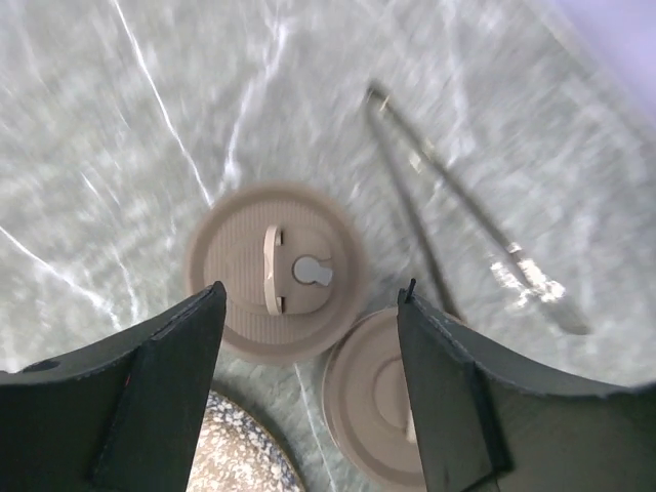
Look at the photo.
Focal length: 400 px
the beige round lid at pixel x=283, y=248 lateral side: Left
the beige round lid at pixel x=283, y=248 distance along gripper axis: 8.0 centimeters
the speckled plate at pixel x=238, y=458 left/right of gripper: Left
